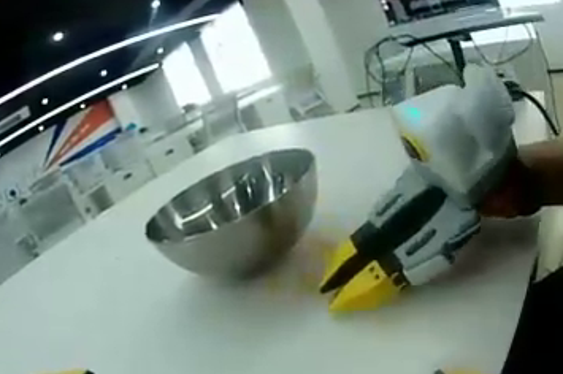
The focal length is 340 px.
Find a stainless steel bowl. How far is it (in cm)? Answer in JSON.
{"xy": [229, 225], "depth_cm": 26.0}
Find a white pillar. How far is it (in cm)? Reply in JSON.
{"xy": [286, 11], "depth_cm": 352.4}
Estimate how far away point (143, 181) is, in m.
2.452
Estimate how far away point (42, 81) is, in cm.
414.7
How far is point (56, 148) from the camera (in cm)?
527.7
